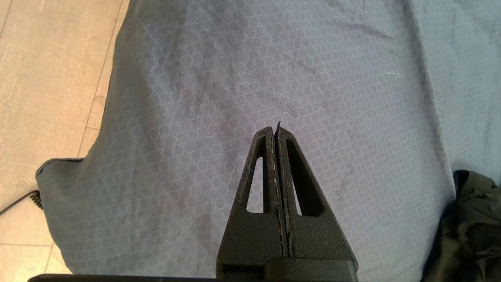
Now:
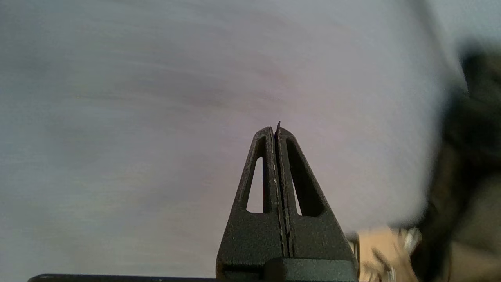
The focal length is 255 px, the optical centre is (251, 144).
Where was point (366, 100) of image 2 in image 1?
[399, 194]
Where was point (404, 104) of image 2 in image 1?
[421, 202]
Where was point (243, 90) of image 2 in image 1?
[334, 171]
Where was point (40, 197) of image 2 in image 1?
[214, 211]
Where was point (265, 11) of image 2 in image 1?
[356, 127]
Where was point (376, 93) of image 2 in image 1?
[405, 191]
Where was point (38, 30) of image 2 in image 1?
[249, 115]
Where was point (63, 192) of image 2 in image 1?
[227, 211]
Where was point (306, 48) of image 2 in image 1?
[372, 153]
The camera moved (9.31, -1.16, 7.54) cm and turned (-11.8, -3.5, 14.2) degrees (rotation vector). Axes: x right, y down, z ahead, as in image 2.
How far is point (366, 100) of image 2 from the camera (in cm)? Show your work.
Same point in image 1: (399, 194)
Lens distortion: small
Corrected for the turn = (399, 194) rotated by (11.8, 3.5, -14.2) degrees = (421, 101)
Parallax in x = 421 - 366 = 55 px
Pixels from centre = 421 - 251 = 170 px
Depth = (focal length * move right - pixels from centre * move ahead) / parallax = (255 * 9.31 - 170 * 7.54) / 55 = (2374.05 - 1281.8) / 55 = 1092.25 / 55 = 19.9 cm
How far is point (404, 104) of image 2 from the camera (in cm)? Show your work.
Same point in image 1: (421, 202)
Lens distortion: small
Corrected for the turn = (421, 202) rotated by (11.8, 3.5, -14.2) degrees = (446, 104)
Parallax in x = 446 - 404 = 42 px
Pixels from centre = 446 - 251 = 195 px
Depth = (focal length * move right - pixels from centre * move ahead) / parallax = (255 * 9.31 - 195 * 7.54) / 42 = (2374.05 - 1470.3) / 42 = 903.75 / 42 = 21.5 cm
